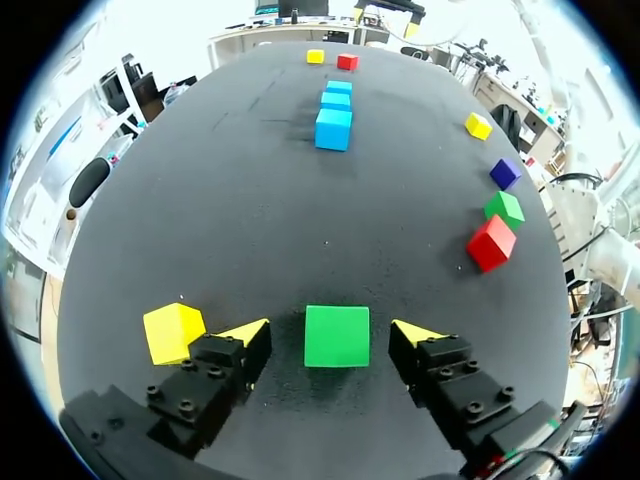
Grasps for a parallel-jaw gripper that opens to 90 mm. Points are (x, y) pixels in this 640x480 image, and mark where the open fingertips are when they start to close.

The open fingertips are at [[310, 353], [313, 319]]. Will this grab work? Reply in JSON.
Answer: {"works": false, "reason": "too_narrow"}

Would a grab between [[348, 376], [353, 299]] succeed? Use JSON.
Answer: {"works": true}

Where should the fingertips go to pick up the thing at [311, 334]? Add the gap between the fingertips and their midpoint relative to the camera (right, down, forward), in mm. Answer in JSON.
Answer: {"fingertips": [[287, 334], [378, 335]], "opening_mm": 52, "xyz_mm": [2, 52, 111]}

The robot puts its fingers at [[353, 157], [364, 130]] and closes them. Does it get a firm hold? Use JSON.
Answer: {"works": false, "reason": "slips"}

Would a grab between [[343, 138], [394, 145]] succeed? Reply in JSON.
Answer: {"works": false, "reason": "finger_hits_object"}

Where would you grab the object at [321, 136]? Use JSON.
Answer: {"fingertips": [[305, 133], [359, 139]]}

